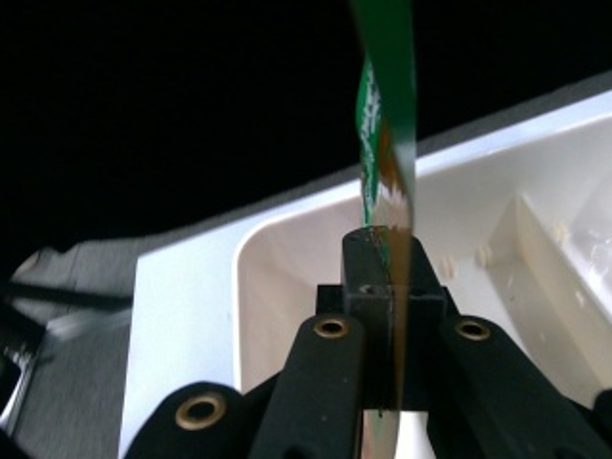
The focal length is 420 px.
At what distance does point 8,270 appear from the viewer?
1318mm

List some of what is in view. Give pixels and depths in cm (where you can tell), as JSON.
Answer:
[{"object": "thin green strip", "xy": [389, 106]}, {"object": "white basin", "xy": [544, 249], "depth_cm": 22.4}]

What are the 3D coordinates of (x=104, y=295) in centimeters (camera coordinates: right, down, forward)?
(-58.2, 19.1, 124.6)

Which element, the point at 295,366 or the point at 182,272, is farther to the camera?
the point at 182,272

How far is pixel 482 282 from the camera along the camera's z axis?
0.869 feet

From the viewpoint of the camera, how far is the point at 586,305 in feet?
0.642

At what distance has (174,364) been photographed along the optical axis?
0.303 m

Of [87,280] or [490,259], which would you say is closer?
[490,259]

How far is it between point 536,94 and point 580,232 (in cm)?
95.4

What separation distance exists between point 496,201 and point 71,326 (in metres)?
1.369

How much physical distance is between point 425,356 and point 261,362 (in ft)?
0.469

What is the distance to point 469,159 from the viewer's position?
0.218 meters

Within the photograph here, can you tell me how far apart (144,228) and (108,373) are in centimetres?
40.9

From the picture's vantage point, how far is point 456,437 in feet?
0.201

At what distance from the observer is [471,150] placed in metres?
0.354

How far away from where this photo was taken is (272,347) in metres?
0.225

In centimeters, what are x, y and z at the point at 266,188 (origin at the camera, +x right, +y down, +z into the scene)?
(-10.7, -11.5, 117.2)

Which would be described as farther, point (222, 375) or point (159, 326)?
point (159, 326)
